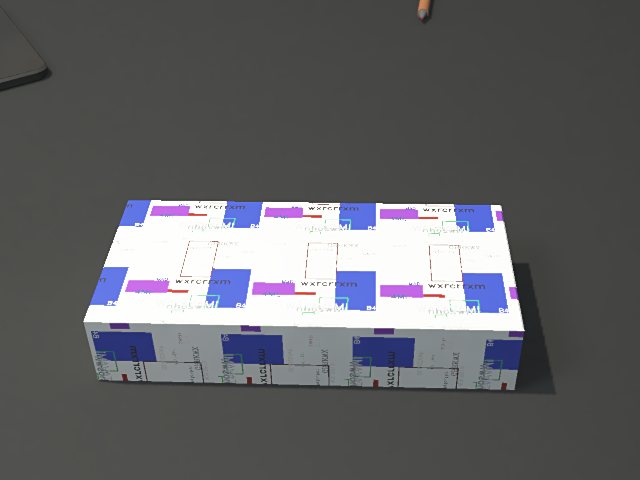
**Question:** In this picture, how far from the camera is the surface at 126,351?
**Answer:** About 37.6 cm.

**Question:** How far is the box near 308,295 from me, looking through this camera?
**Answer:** About 37.5 cm.

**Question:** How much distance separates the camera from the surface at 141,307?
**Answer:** About 37.1 cm.

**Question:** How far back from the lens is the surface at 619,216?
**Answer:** About 47.3 cm.

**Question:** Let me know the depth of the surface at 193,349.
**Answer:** About 37.3 cm.

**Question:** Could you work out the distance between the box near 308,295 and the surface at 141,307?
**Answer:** About 6.9 cm.

